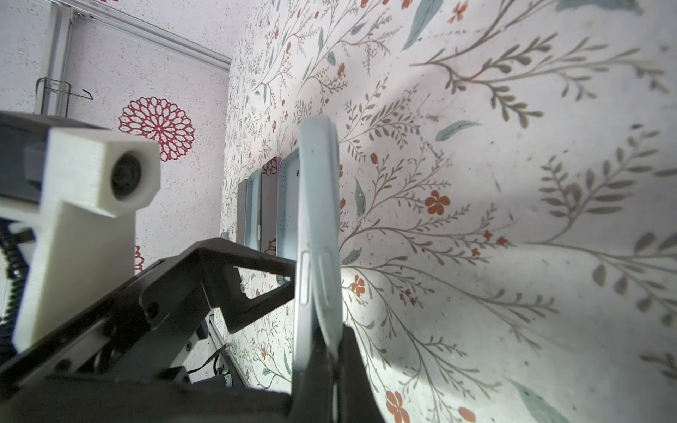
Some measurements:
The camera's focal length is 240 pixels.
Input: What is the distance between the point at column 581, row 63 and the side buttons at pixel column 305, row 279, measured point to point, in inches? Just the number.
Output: 5.2
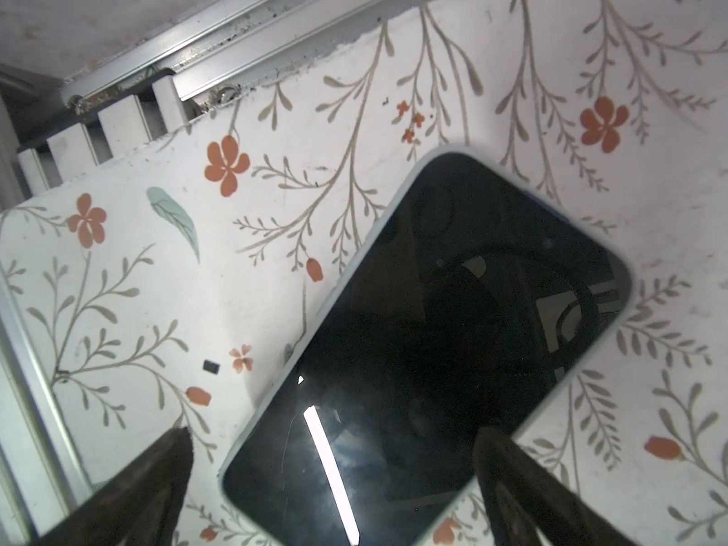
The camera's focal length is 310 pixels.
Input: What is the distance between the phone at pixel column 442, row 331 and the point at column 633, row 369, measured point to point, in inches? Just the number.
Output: 2.5
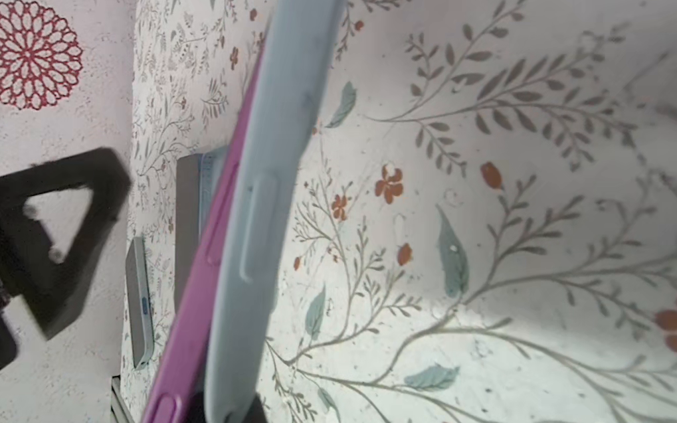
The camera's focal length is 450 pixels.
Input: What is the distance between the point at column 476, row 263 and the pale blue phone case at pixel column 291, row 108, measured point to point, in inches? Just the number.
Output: 4.7
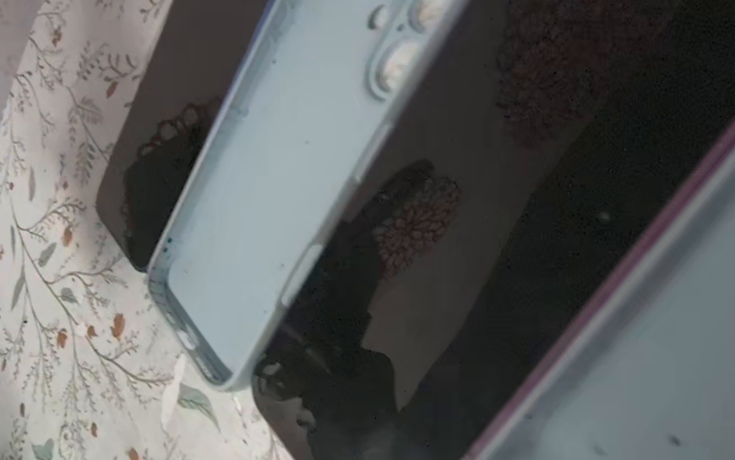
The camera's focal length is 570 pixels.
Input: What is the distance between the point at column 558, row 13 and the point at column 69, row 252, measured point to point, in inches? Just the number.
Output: 9.9
